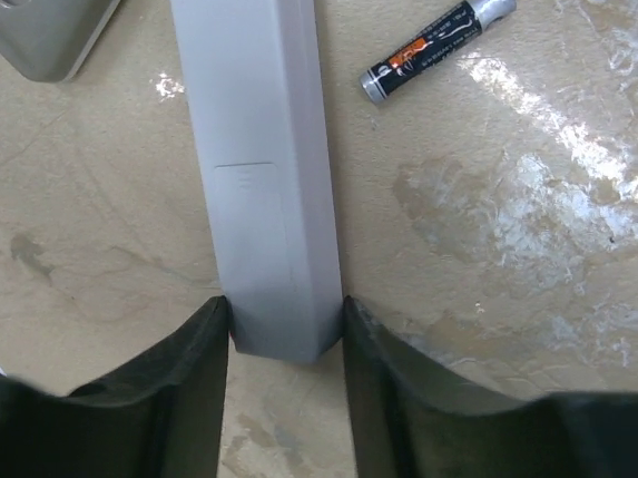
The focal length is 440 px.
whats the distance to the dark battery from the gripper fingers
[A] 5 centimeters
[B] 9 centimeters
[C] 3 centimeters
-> B
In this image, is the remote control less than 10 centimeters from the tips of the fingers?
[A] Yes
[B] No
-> A
